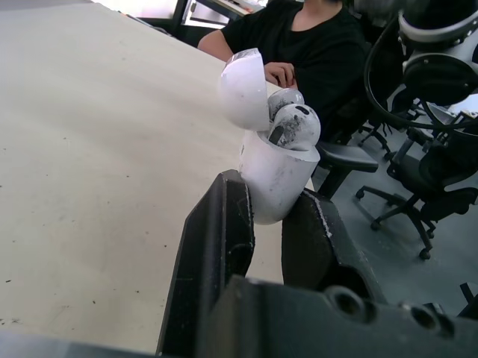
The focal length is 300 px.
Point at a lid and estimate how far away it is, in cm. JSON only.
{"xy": [245, 87], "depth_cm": 7.4}
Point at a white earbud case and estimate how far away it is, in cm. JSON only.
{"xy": [275, 171], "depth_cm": 7.8}
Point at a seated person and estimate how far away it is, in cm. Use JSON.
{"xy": [313, 45], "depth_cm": 88.6}
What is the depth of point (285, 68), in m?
0.846
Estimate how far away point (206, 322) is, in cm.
5.8
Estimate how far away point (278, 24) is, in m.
0.933
